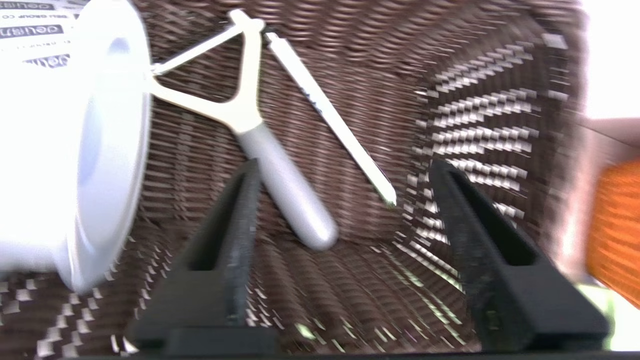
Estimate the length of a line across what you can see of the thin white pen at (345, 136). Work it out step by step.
Actual size: about 15.3 cm
Endpoints: (269, 32), (395, 205)
Size in the image = sqrt((395 - 269)^2 + (205 - 32)^2) = 214 px
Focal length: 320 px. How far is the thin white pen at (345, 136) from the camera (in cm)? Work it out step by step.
Distance = focal length * actual size / size in the image = 320 * 15.3 / 214 = 22.9 cm
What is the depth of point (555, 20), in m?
0.17
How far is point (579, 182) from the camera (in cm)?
34.8
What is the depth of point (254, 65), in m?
0.20
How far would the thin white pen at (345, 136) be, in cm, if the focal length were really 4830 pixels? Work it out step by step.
Distance = focal length * actual size / size in the image = 4830 * 15.3 / 214 = 345.3 cm
